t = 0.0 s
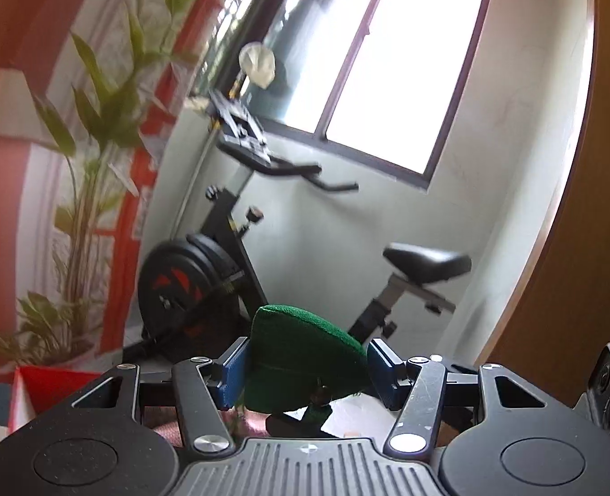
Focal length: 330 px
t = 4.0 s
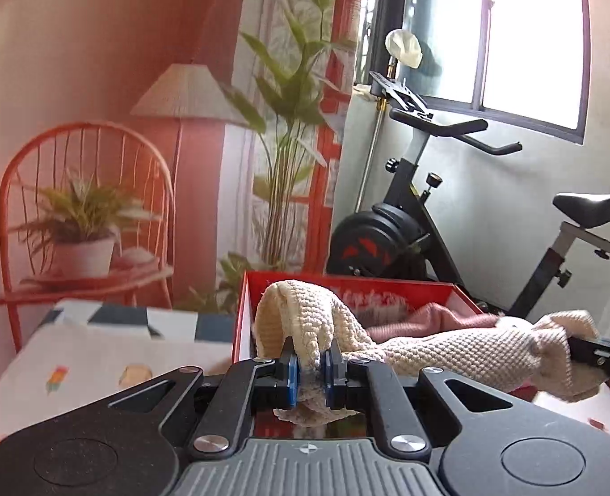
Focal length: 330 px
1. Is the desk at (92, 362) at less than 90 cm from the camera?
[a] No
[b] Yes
b
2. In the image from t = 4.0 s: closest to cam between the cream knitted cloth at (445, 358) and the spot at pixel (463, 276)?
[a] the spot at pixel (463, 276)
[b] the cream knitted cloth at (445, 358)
b
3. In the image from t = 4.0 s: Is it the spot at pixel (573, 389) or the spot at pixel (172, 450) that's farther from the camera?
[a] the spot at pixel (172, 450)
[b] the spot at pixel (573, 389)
b
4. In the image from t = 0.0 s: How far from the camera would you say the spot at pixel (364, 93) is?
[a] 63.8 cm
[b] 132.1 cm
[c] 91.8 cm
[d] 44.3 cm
b
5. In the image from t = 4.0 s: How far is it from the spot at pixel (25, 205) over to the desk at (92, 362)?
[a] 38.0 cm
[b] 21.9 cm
a
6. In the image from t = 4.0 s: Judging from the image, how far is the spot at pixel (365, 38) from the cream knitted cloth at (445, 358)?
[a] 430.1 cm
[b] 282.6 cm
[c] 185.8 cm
c
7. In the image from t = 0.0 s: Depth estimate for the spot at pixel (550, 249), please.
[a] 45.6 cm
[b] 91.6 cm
a
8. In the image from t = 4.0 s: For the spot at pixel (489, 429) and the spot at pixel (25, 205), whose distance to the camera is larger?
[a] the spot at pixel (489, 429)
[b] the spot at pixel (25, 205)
b
